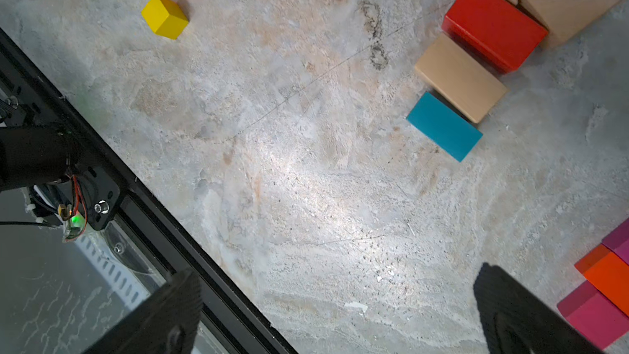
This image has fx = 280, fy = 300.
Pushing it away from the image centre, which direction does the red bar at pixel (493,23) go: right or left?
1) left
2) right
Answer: 2
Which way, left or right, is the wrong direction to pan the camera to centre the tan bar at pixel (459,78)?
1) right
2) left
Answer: 2
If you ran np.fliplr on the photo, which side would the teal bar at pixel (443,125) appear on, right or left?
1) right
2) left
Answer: 2
